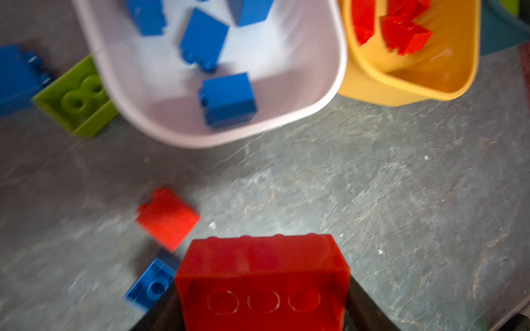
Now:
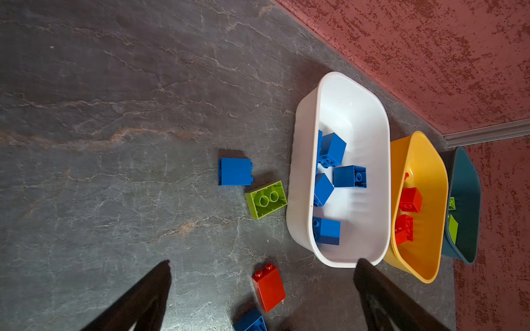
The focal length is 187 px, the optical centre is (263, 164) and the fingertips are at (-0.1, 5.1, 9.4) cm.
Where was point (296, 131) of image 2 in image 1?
out of view
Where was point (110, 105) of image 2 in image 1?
out of view
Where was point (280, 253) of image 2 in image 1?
[179, 167]
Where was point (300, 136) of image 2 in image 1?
out of view
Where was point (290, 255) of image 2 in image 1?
[200, 162]
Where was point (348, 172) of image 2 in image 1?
out of view
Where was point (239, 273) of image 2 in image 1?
[115, 219]
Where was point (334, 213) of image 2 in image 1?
[258, 73]
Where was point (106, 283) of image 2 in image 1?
out of view
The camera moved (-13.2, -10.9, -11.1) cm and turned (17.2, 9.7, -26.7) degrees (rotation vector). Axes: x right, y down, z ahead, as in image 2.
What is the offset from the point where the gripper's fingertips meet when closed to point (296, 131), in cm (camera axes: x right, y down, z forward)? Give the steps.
Same point in image 1: out of view, so can't triangulate
Depth by eye: about 28.6 cm
Right of the camera: about 5.1 cm
Down from the camera: about -4.6 cm
From the fingertips = (right, down, depth) - fingertips = (5.1, -4.6, 28.6) - (-0.1, 5.1, 9.4) = (5.2, -9.7, 19.2) cm
Would the fingertips close on that exact spot? no
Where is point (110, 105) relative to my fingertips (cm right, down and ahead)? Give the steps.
Same point in image 1: out of view, so can't triangulate
Depth by eye: about 19.0 cm
Right of the camera: about -15.6 cm
Down from the camera: about -5.6 cm
From the fingertips = (right, down, depth) - fingertips = (-15.6, -5.6, 19.0) - (-0.1, 5.1, 9.4) = (-15.5, -10.7, 9.6) cm
Would the fingertips close on that exact spot? no
